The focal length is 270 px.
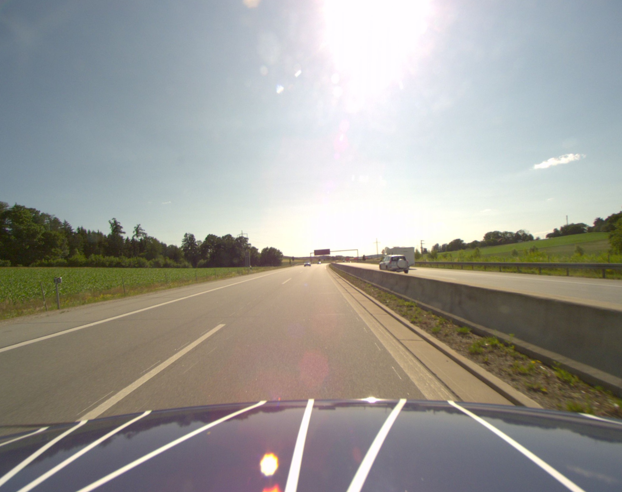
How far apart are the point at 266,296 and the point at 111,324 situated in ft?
20.4

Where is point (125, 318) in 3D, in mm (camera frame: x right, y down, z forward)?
(-5886, 2307, 8503)

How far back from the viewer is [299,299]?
11491mm

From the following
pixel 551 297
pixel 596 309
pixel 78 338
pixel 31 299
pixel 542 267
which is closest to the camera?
pixel 78 338

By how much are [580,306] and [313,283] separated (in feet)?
44.3

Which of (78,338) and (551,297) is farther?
(551,297)

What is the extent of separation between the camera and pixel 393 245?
35.7m

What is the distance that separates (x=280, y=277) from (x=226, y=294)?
521 inches

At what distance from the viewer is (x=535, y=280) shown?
48.4 feet

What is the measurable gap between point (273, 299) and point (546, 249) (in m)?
48.3

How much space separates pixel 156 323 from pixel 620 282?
19750 mm

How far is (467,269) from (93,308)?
29.6 meters

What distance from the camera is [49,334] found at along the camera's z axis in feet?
22.3

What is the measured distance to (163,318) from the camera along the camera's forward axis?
8.36 m

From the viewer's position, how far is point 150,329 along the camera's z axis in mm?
6997

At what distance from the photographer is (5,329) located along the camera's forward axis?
7581 millimetres

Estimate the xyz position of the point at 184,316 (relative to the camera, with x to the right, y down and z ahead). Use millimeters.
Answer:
(-4058, 2250, 8560)

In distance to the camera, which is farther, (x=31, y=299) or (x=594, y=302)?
(x=31, y=299)

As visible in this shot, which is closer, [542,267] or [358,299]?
[358,299]

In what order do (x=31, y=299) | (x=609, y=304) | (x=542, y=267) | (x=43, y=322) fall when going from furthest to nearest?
(x=31, y=299) > (x=542, y=267) > (x=43, y=322) > (x=609, y=304)

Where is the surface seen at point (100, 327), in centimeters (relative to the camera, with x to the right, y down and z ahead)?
(-582, 226, 738)

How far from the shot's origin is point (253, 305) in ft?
33.7

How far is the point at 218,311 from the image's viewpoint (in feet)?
29.8
